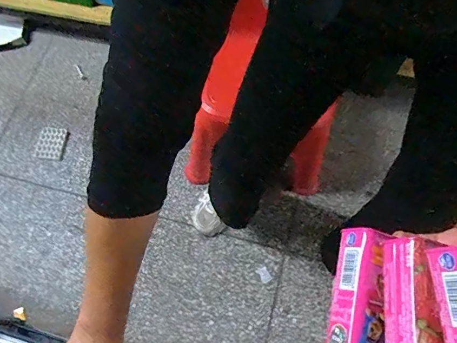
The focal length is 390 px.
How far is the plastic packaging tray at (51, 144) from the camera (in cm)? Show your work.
Endpoints: (55, 127), (47, 160)
Physical size ≈ 11.1 cm
Size in the image = √((55 − 47)² + (160 − 127)²) = 34 px
Depth = focal length × physical size ÷ size in the image = 390 × 11.1 ÷ 34 = 127.3 cm
